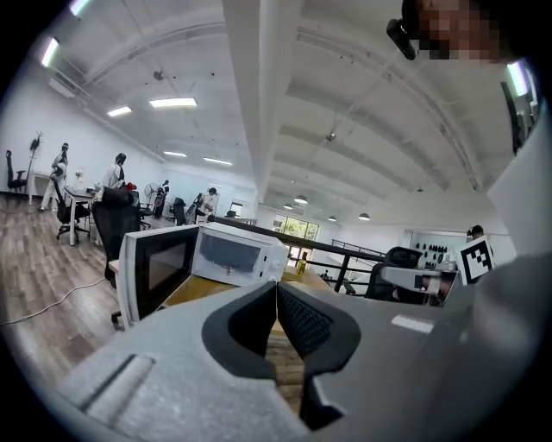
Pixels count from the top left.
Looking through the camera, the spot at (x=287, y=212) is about 5.77 metres away.
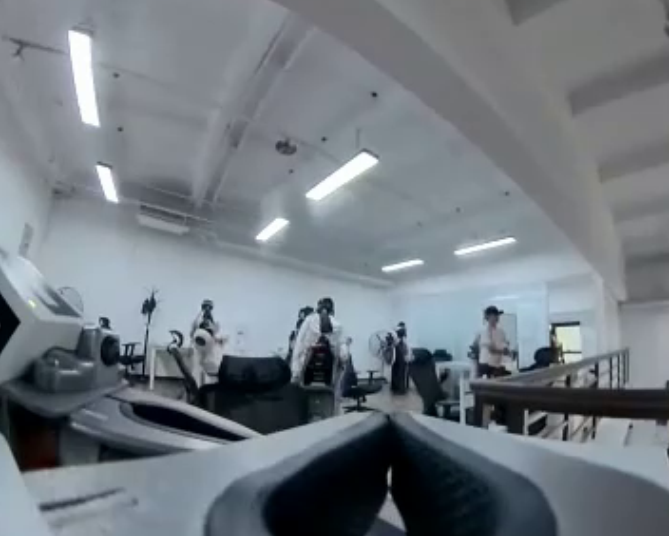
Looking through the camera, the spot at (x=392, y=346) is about 5.18 metres away.
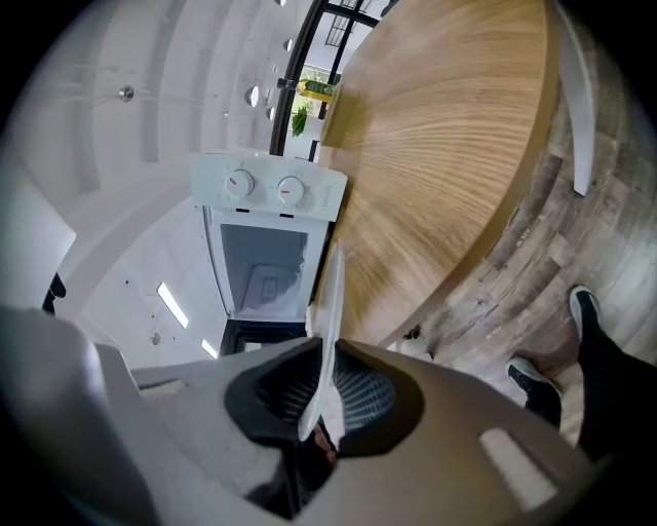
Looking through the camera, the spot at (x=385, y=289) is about 0.14 metres away.
